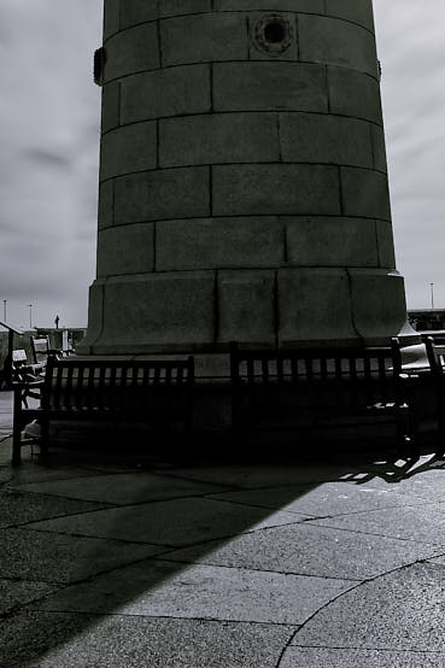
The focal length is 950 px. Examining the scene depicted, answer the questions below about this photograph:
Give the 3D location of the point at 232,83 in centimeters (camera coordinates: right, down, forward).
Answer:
(10, -249, 923)

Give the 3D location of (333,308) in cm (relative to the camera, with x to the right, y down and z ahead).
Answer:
(107, -26, 918)

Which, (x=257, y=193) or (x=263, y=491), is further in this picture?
(x=257, y=193)

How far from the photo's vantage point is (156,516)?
232 inches

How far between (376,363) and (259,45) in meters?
3.35

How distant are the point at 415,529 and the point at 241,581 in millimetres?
1342

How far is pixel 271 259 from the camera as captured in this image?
915 cm

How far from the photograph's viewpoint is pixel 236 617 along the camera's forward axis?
3775 mm

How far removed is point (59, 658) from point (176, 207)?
6.36 m

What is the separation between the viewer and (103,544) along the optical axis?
5170mm

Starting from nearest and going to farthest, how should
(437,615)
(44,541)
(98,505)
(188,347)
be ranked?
(437,615) → (44,541) → (98,505) → (188,347)

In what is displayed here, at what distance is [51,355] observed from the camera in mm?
9146

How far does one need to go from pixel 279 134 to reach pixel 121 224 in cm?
187

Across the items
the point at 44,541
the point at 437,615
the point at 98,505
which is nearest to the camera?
the point at 437,615

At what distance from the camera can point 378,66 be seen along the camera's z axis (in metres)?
10.3

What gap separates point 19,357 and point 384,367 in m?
6.31

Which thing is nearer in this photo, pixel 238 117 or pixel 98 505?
pixel 98 505

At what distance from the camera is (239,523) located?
558cm

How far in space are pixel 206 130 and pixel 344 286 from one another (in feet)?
6.68

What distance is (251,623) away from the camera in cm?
370

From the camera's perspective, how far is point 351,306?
30.4 ft

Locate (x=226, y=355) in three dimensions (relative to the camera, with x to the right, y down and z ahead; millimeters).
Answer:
(37, 174, 8824)
